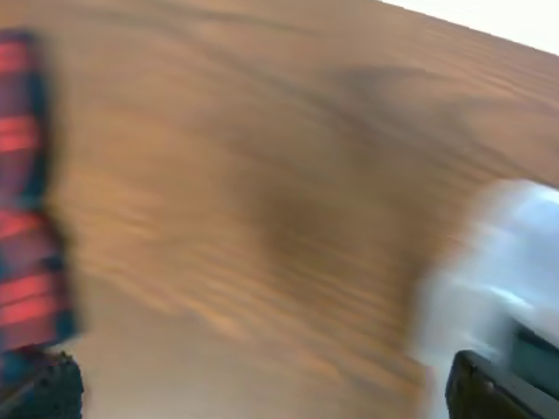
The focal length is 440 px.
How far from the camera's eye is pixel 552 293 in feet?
1.15

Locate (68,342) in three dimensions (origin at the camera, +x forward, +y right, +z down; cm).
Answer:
(31.7, -15.7, 9.9)

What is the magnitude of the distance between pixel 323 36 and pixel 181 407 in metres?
0.35

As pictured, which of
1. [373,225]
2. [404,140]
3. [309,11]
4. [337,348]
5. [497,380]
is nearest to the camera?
[497,380]

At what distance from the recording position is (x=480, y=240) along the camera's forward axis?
0.37 meters

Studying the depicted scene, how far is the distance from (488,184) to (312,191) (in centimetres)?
15.1

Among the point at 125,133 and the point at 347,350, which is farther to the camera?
the point at 125,133

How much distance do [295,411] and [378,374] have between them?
67mm

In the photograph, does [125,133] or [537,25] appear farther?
[537,25]

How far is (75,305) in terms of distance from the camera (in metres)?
0.33

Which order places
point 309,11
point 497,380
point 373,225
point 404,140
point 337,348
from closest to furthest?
point 497,380
point 337,348
point 373,225
point 404,140
point 309,11

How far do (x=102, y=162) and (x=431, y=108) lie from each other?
0.29 m

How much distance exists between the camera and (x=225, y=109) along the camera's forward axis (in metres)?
0.39

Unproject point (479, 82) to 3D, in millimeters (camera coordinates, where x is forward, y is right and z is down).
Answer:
(419, 183, -117)

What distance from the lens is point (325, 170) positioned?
1.242 ft

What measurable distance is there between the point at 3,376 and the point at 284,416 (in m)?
0.20

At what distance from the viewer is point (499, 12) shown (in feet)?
1.34

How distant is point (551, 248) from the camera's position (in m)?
0.37

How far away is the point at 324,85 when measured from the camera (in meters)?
0.41

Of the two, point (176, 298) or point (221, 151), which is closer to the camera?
point (176, 298)

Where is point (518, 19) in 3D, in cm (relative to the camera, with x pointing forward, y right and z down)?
(40.7, 21.3, -16.9)

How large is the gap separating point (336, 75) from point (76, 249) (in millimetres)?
272

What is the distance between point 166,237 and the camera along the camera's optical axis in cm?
34.9
